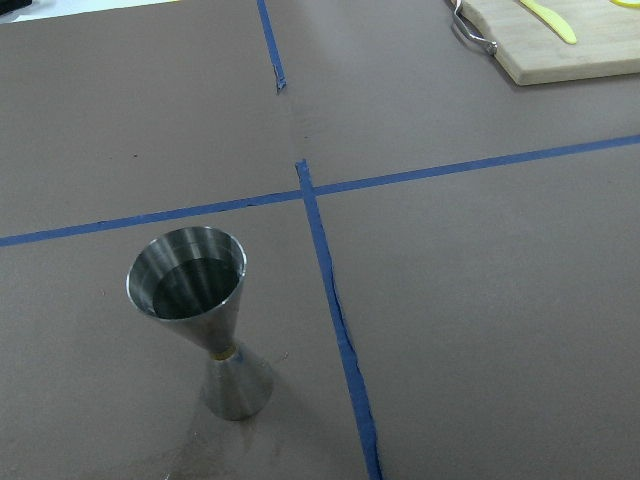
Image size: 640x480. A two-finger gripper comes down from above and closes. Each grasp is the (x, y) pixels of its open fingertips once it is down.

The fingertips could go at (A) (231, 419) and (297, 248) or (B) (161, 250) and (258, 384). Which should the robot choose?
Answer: B

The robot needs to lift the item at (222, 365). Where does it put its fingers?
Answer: [[127, 343], [274, 276]]

